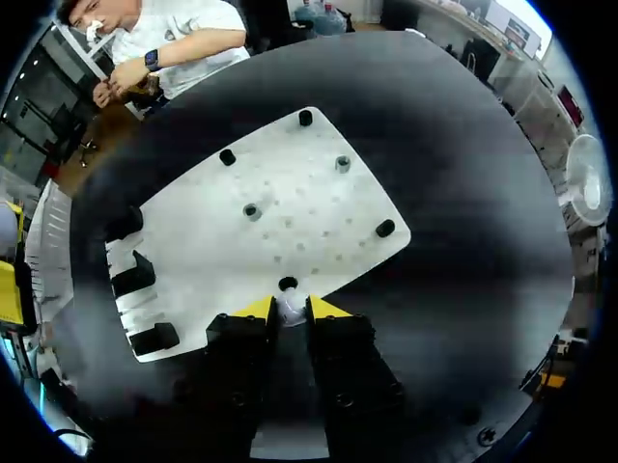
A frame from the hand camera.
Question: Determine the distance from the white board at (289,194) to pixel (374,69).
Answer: Approximately 9 inches.

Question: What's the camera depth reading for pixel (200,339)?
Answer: Approximately 5 inches.

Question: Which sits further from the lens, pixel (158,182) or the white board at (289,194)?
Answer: Pixel (158,182).

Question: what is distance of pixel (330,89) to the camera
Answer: Approximately 8 inches.

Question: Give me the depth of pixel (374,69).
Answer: Approximately 8 inches.

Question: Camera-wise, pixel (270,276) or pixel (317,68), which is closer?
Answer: Pixel (270,276).

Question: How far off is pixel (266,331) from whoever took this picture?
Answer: Approximately 3 inches.

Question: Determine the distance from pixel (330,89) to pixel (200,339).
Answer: Approximately 11 inches.

